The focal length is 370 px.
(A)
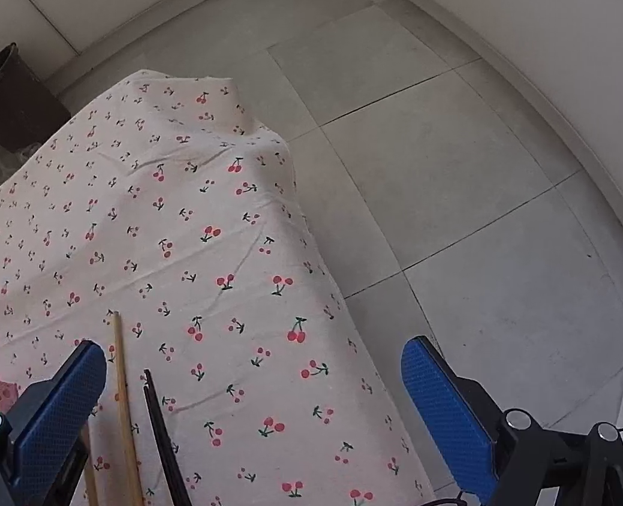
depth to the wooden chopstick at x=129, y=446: 227 millimeters
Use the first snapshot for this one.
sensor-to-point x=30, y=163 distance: 381 millimeters
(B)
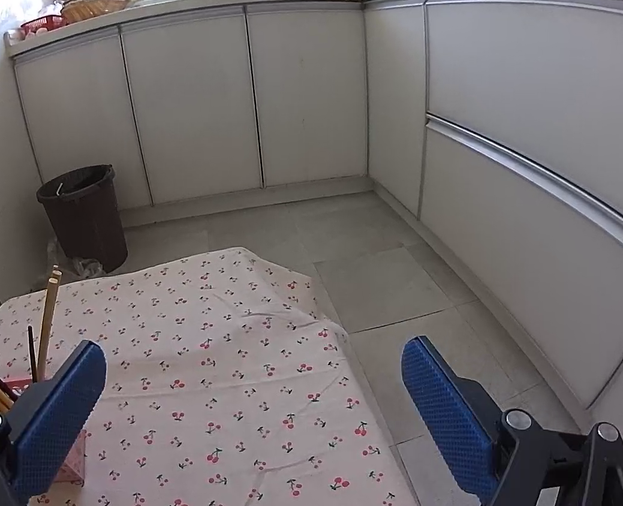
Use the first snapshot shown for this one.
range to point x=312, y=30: 743 millimeters
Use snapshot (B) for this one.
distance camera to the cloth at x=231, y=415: 365 millimeters
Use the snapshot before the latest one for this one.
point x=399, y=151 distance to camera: 578 millimeters
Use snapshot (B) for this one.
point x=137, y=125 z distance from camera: 1057 millimeters
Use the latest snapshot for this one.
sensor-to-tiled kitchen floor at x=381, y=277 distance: 1005 millimeters
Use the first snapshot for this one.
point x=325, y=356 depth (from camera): 231 millimeters
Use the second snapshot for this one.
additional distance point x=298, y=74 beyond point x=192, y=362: 701 millimeters
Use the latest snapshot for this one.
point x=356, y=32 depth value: 1088 millimeters
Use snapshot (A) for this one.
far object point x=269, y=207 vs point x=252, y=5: point x=252, y=5
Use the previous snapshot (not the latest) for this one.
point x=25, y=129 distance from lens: 707 millimeters
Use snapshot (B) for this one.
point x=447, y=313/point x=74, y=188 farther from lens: point x=74, y=188
